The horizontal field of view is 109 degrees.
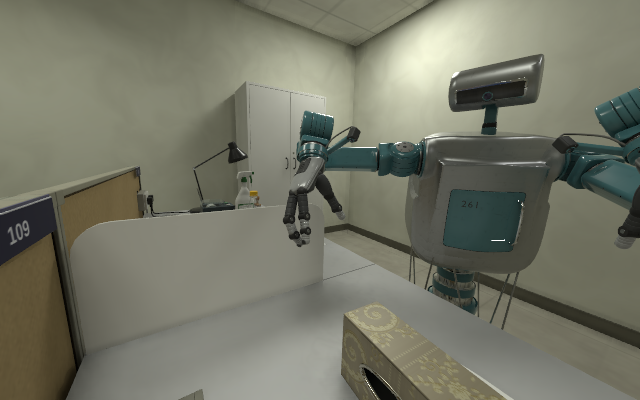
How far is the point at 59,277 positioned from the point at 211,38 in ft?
8.911

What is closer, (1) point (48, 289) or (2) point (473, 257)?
(1) point (48, 289)

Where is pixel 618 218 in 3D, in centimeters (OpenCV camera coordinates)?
(188.2, 11.7, 144.8)

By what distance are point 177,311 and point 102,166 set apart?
231.5 centimetres

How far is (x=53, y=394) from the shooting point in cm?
31.4

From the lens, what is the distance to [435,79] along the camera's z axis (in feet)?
7.718

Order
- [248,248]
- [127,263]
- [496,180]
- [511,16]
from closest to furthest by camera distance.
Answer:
1. [127,263]
2. [248,248]
3. [496,180]
4. [511,16]

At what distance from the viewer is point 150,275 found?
43.1 centimetres

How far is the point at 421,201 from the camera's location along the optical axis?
75.8 centimetres

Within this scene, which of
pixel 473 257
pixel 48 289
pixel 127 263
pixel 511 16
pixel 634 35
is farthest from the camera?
pixel 511 16

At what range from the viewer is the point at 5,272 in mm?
247

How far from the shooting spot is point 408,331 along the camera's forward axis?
32.1cm

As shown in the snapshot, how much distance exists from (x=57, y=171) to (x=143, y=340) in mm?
2379

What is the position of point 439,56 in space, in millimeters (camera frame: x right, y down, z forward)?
(1198, -1438, 2302)

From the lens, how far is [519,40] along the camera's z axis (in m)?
1.783

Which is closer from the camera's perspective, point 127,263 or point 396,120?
point 127,263

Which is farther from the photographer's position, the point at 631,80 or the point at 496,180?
the point at 631,80

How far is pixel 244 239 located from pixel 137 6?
2694mm

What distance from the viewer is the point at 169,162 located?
90.04 inches

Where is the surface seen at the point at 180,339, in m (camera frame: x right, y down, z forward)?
(-0.266, 0.266, 0.438)

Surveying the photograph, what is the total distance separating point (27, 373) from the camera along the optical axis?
0.267 meters

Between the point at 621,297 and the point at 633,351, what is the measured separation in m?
0.305

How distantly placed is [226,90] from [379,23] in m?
1.950
